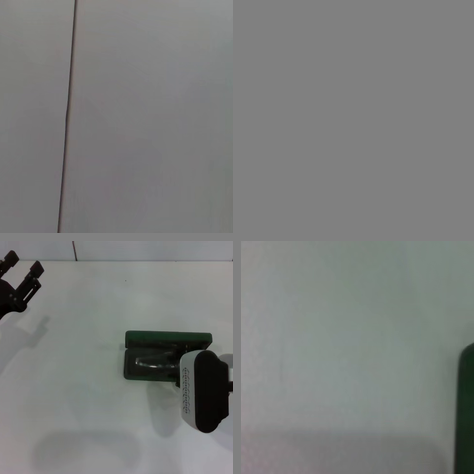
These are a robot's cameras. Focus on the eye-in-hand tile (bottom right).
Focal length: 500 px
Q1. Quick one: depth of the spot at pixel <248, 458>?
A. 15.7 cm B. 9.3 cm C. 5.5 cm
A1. A

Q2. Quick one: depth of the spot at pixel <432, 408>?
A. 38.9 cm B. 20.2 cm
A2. B

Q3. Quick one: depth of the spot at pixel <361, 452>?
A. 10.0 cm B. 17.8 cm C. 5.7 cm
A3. B

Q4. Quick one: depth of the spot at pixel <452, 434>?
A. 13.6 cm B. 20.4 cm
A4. B

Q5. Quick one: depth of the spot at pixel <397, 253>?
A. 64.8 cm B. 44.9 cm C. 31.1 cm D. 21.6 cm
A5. D

